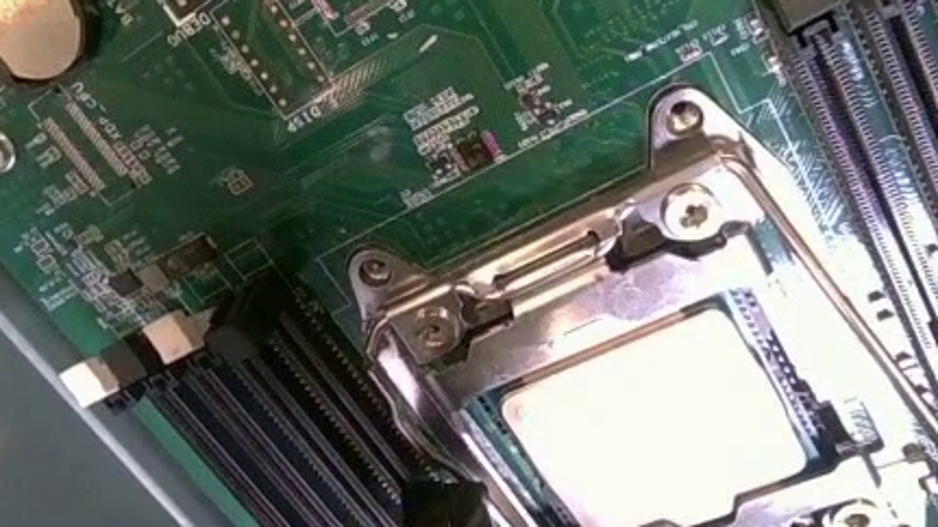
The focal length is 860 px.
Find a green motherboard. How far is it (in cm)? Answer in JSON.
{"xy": [338, 40], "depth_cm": 13.2}
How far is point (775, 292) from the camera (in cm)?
13.7
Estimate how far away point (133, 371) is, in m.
0.145
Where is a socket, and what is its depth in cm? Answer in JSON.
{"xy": [640, 345], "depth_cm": 14.0}
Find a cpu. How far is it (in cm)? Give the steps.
Position in the image: (667, 414)
Opposite edges: (547, 484), (774, 388)
Apparent span = sqrt((774 - 547)^2 + (484 - 388)^2) = 246 px
Actual span ≈ 4.3 cm
Distance from the camera = focal length * actual span / apparent span = 860 * 4.3 / 246 = 15.0 cm
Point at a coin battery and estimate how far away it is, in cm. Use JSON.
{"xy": [22, 9], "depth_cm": 13.2}
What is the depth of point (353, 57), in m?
0.133
